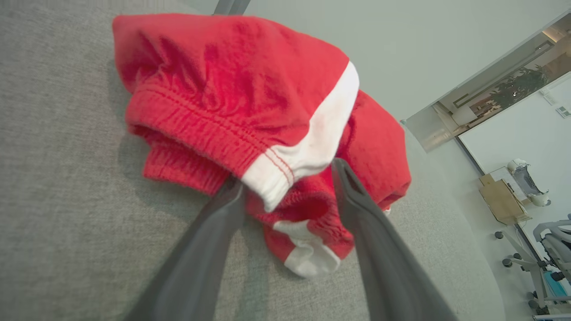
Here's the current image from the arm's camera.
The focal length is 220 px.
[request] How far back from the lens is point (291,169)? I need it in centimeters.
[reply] 9.4 centimeters.
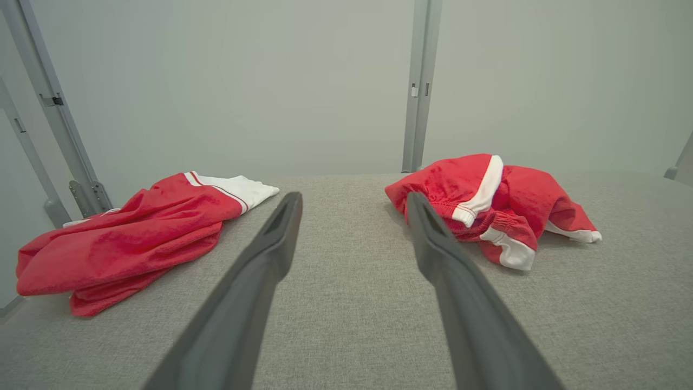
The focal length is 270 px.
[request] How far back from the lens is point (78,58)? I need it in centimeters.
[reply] 66.9 centimeters.
